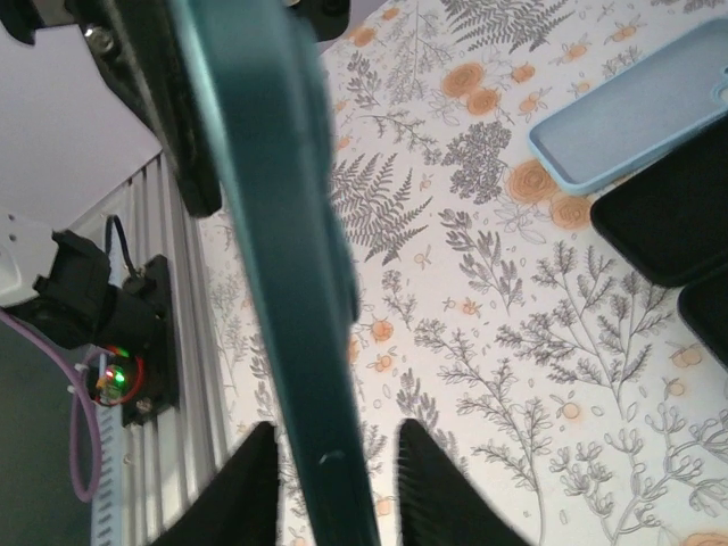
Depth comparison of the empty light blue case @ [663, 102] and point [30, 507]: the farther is point [30, 507].
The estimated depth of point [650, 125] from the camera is 13.9 inches.
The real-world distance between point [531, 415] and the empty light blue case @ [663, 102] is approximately 9.4 inches.
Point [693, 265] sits 11.5 inches from the camera.
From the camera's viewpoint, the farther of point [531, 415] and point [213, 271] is point [213, 271].
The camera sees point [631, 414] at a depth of 11.0 inches.
